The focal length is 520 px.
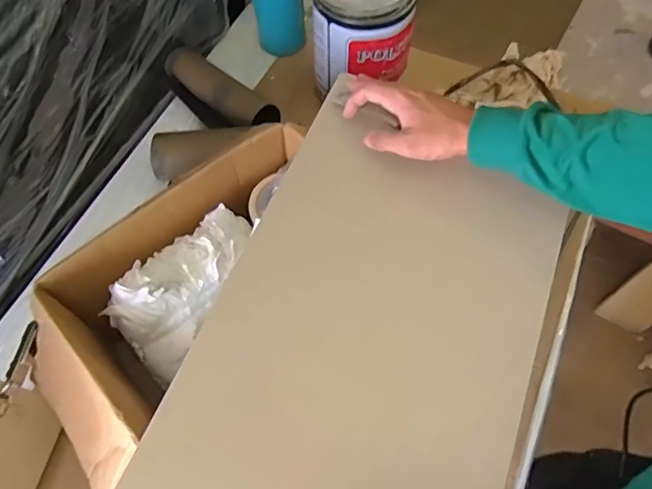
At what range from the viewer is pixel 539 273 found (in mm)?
647

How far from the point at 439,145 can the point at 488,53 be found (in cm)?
205.1

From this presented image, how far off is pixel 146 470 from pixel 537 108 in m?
0.516

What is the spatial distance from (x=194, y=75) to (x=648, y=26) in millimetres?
1081

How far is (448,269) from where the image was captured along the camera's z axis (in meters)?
0.668

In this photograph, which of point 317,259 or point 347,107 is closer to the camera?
point 347,107

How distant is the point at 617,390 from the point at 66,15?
1628 mm

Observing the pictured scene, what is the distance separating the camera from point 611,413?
1.506 m

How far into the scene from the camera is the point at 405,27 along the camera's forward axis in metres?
0.790

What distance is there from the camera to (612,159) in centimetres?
45.8

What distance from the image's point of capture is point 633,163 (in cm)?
44.8

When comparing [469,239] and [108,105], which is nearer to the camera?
[469,239]

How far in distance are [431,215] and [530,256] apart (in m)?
0.133

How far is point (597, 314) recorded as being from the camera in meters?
1.538

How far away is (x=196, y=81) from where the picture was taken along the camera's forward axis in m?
0.896

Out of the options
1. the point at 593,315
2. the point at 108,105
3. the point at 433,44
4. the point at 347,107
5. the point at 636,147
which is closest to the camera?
the point at 636,147

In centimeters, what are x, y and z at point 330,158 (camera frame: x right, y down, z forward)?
(0.5, -10.8, 65.0)

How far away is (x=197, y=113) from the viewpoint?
0.901m

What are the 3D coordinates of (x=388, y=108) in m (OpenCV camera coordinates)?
(0.068, -0.148, 0.561)

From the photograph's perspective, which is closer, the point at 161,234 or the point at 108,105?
the point at 161,234

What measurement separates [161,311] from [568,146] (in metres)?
0.450

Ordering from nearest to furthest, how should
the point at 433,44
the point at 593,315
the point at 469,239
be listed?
the point at 469,239, the point at 593,315, the point at 433,44

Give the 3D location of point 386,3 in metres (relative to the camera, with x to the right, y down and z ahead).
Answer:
(0.088, -0.352, 0.754)
